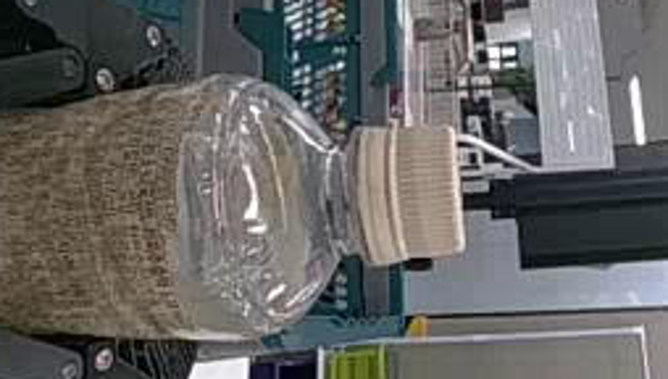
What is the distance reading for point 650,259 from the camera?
1499 millimetres

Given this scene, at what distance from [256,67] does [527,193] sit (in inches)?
51.83

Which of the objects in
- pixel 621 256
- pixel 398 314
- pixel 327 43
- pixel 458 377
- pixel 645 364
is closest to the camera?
pixel 398 314

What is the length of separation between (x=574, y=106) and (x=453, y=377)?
117.0 cm

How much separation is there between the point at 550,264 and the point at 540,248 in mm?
61

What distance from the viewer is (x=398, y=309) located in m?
0.560

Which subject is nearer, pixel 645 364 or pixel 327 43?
pixel 327 43

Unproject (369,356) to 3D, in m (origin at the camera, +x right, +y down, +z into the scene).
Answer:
(0.127, 0.585, 1.976)

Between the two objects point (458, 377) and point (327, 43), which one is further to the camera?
point (458, 377)

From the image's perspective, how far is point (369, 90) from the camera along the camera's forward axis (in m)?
0.609

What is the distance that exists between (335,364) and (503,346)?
666mm

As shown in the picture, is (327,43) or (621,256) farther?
(621,256)

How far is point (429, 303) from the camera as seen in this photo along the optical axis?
2271 mm

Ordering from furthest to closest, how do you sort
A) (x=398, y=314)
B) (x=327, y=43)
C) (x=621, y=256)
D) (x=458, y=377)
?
(x=458, y=377) > (x=621, y=256) > (x=327, y=43) > (x=398, y=314)

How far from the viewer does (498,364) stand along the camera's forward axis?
2127 millimetres

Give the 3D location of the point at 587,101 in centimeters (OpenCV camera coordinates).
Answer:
(72.1, -25.2, 155.4)

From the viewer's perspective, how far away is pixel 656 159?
150.0 cm

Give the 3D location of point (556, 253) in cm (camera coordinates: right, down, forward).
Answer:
(62.9, 18.1, 154.4)

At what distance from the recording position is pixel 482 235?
7.409 feet

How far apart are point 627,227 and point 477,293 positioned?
84.3 cm

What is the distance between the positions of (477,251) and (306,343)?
204.1cm

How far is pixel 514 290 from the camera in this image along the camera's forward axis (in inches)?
85.88

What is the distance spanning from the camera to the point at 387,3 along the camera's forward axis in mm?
628
